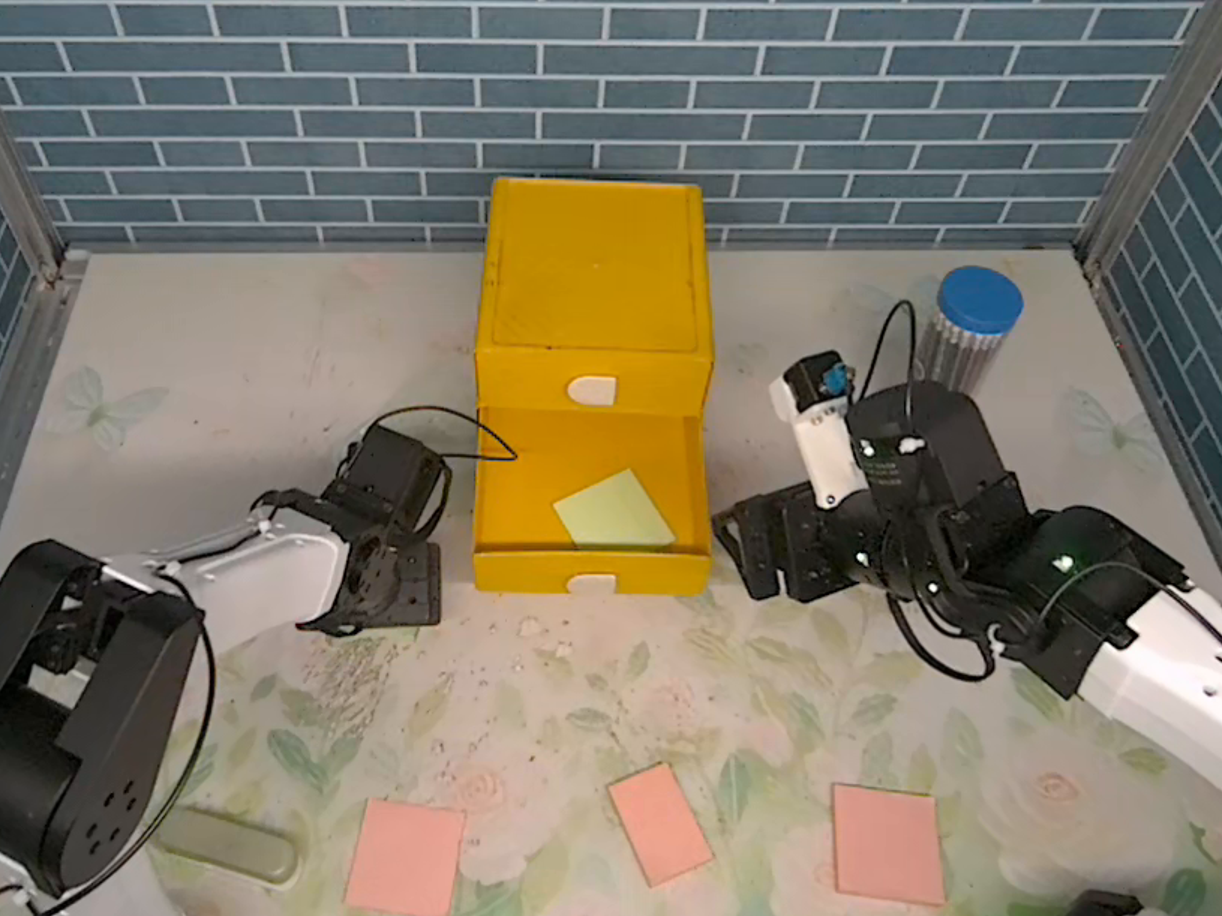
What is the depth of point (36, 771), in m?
0.469
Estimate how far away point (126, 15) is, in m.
1.050
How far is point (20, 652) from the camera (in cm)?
49.0
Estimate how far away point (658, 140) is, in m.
1.159
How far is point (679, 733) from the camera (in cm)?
89.4
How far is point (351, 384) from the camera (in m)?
1.121
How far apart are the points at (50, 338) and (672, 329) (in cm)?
70.0
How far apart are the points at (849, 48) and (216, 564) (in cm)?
79.9
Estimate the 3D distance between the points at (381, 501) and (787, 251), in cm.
67.6
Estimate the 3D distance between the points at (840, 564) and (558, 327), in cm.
30.4
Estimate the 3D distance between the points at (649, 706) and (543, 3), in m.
0.637
